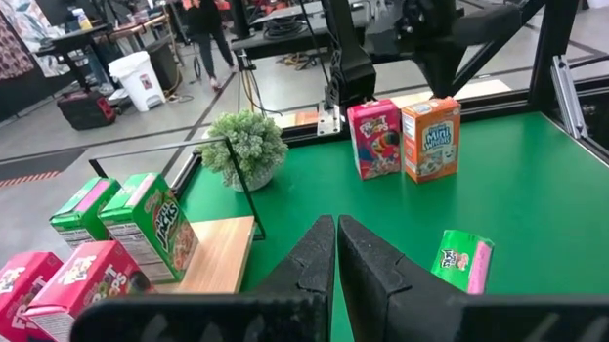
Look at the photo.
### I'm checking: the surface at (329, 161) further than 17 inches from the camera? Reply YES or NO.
YES

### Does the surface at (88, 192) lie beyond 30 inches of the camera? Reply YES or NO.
NO

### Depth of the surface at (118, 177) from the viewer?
It's about 99.9 inches away.

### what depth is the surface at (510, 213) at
Close to 16.7 inches.

